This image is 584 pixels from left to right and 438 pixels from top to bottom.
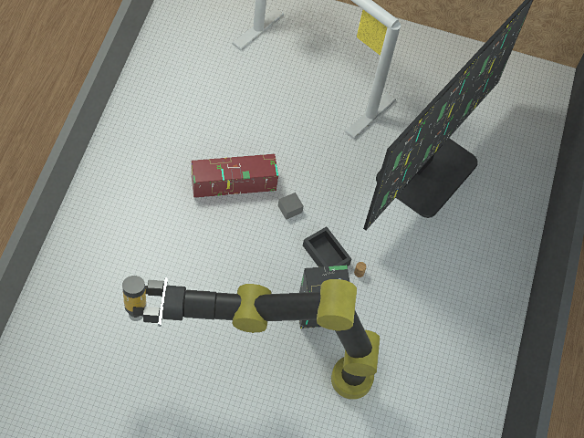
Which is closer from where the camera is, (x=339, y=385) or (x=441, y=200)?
(x=339, y=385)

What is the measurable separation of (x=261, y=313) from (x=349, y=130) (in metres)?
0.708

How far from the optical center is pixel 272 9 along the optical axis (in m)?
2.884

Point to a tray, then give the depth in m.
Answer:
(326, 249), 2.575 m

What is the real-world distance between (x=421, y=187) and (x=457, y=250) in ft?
0.581

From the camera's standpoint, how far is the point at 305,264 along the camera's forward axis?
8.385 ft

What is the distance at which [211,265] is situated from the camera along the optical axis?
99.73 inches

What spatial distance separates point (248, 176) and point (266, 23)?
49.5cm

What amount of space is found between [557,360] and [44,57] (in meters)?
2.116

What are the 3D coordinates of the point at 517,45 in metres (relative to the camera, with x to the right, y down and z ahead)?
(0.576, -0.444, 2.880)

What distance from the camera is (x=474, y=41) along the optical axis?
290.6cm

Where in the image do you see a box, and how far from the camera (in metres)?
(234, 175), 2.569 metres

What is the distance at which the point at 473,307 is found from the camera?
254.0 cm

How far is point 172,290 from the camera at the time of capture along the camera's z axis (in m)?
2.211

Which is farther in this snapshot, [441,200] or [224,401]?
[441,200]

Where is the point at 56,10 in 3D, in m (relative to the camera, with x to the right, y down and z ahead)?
(-0.773, -0.683, 3.698)

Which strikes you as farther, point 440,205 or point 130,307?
point 440,205

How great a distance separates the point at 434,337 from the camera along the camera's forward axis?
2.497m

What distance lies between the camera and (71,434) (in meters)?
2.321
